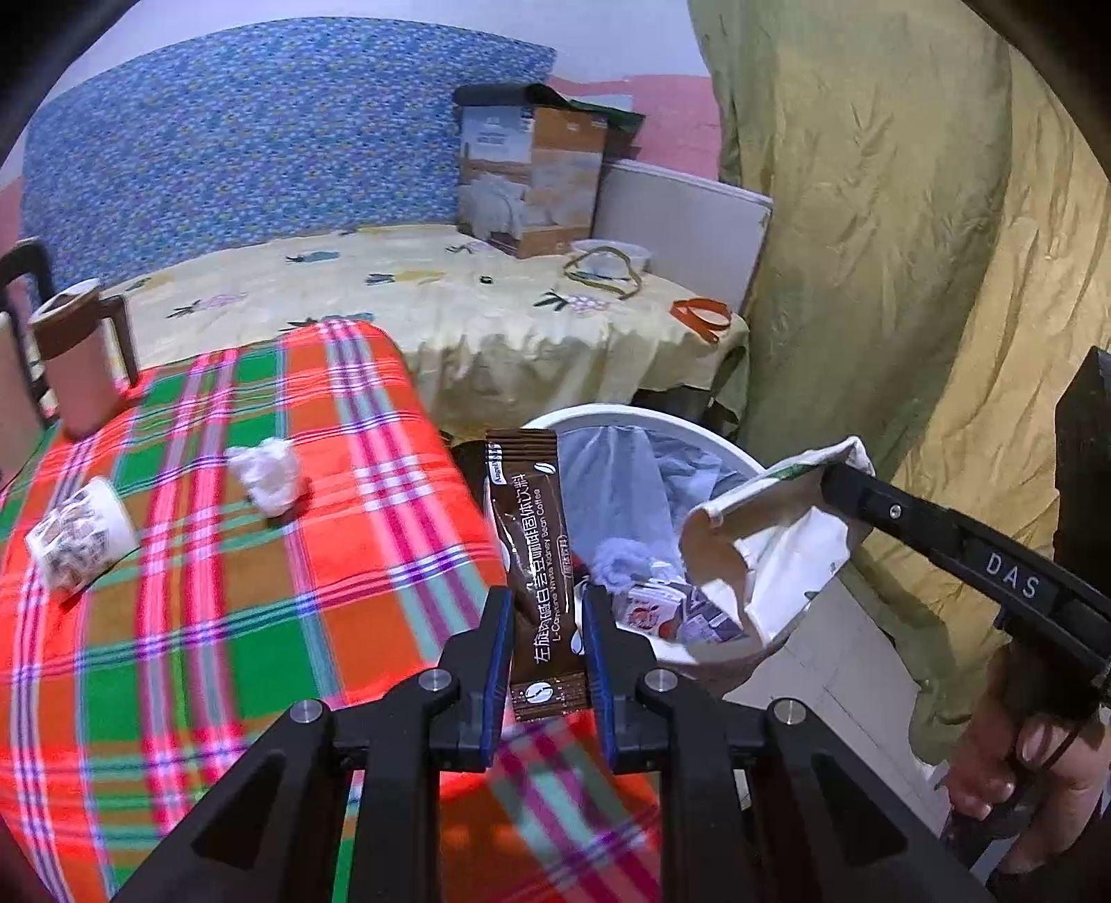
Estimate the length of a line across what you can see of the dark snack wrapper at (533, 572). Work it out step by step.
True size ≈ 1.9 cm
Edge pixels: (509, 575), (571, 568)
Size in pixels = √((571 − 509)² + (575 − 568)²) = 62 px
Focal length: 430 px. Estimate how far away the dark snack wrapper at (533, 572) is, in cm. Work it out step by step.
Distance from the camera = focal length × true size ÷ size in pixels = 430 × 1.9 ÷ 62 = 13.2 cm
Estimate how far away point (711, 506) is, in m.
0.139
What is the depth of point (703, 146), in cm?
89.2
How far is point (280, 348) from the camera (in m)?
0.357
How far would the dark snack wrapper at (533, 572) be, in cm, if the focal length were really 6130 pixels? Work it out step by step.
Distance from the camera = focal length × true size ÷ size in pixels = 6130 × 1.9 ÷ 62 = 187.9 cm
